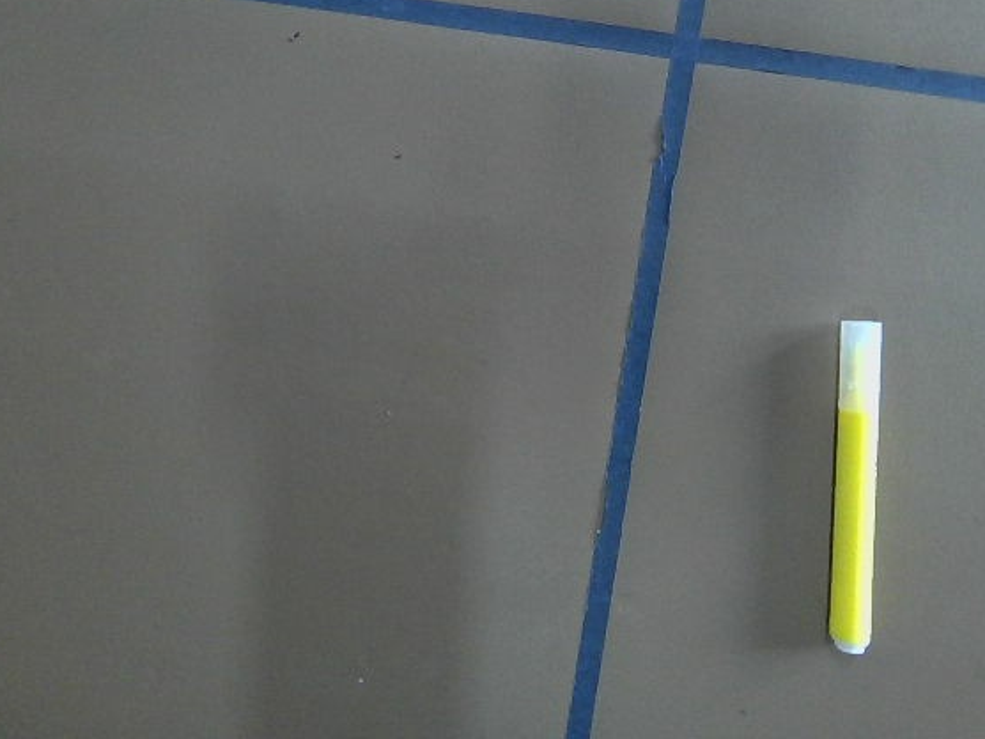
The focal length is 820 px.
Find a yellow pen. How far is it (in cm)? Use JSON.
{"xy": [853, 493], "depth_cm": 33.2}
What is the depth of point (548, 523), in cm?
34.1
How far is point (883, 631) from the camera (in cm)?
33.9
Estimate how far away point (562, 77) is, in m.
0.34
